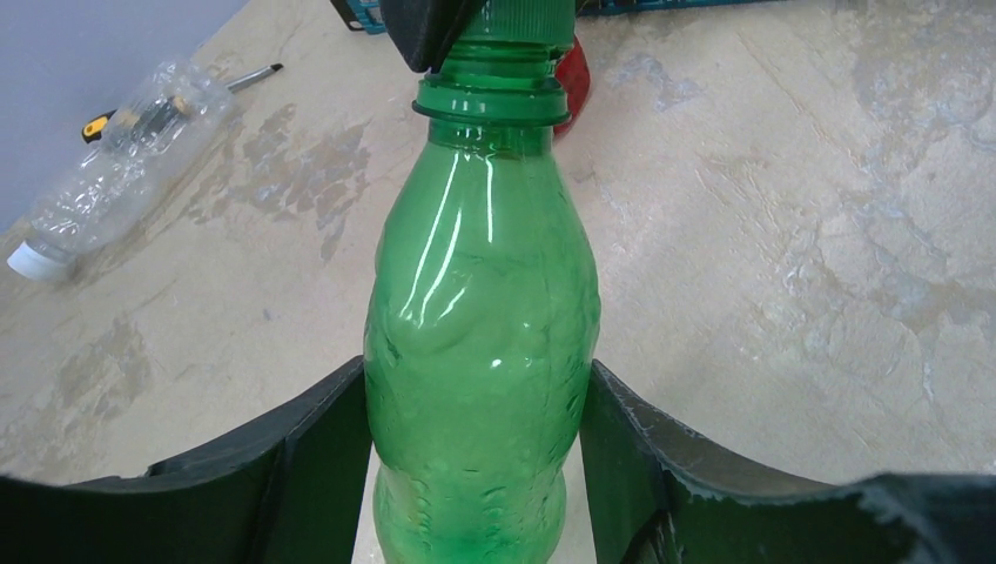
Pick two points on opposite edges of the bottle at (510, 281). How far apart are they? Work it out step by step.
Physical span ≈ 5.0 cm
Edge pixels: (377, 280), (597, 282)
Apparent span = sqrt((597 - 377)^2 + (282 - 280)^2) = 220 px
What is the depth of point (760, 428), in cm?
22.6
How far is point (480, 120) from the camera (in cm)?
9.7
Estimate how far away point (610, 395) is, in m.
0.111
